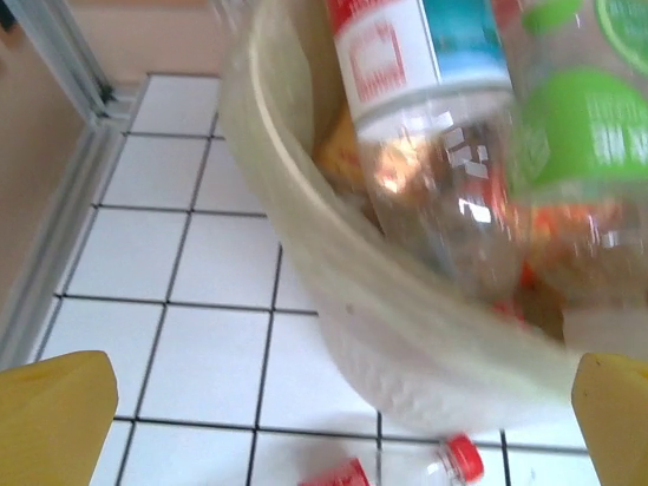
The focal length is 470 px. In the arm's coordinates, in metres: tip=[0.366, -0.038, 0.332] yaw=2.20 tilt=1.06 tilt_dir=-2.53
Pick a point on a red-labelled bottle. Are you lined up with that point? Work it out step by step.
Red-labelled bottle: pixel (399, 26)
Where the gripper would land, going straight down: (331, 484)
Offset right in the picture ≈ 0.020 m
Offset up in the picture ≈ 0.117 m
Picture right, in the arm's axes = (cos(yaw), sin(yaw)) = (cos(2.20), sin(2.20)) = (-0.589, 0.808)
Picture up, in the arm's axes = (-sin(yaw), cos(yaw)) = (-0.808, -0.589)
Move = offset right × picture right + offset up × picture up = 0.020 × (-0.589, 0.808) + 0.117 × (-0.808, -0.589) = (-0.106, -0.053) m
Goal = tip + move = (0.366, -0.038) + (-0.106, -0.053) = (0.260, -0.091) m
Distance to move = √((-0.106)² + (-0.053)²) = 0.119 m
Lined up (within 0.02 m)? 0.119 ≥ 0.02, so no
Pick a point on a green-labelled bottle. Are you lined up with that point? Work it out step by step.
Green-labelled bottle: pixel (600, 132)
Where the gripper would land, going straight down: (331, 484)
Offset right in the picture ≈ 0.092 m
Offset up in the picture ≈ 0.089 m
Picture right, in the arm's axes = (cos(yaw), sin(yaw)) = (cos(2.20), sin(2.20)) = (-0.589, 0.808)
Picture up, in the arm's axes = (-sin(yaw), cos(yaw)) = (-0.808, -0.589)
Move = offset right × picture right + offset up × picture up = 0.092 × (-0.589, 0.808) + 0.089 × (-0.808, -0.589) = (-0.126, 0.022) m
Goal = tip + move = (0.366, -0.038) + (-0.126, 0.022) = (0.240, -0.016) m
Distance to move = √((-0.126)² + 0.022²) = 0.128 m
Lined up (within 0.02 m)? 0.128 ≥ 0.02, so no
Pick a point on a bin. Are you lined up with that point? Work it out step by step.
Bin: pixel (316, 262)
Where the gripper would land, going straight down: (331, 484)
Offset right in the picture ≈ -0.008 m
Offset up in the picture ≈ 0.048 m
Picture right, in the arm's axes = (cos(yaw), sin(yaw)) = (cos(2.20), sin(2.20)) = (-0.589, 0.808)
Picture up, in the arm's axes = (-sin(yaw), cos(yaw)) = (-0.808, -0.589)
Move = offset right × picture right + offset up × picture up = -0.008 × (-0.589, 0.808) + 0.048 × (-0.808, -0.589) = (-0.034, -0.035) m
Goal = tip + move = (0.366, -0.038) + (-0.034, -0.035) = (0.332, -0.073) m
Distance to move = √((-0.034)² + (-0.035)²) = 0.049 m
Lined up (within 0.02 m)? 0.049 ≥ 0.02, so no
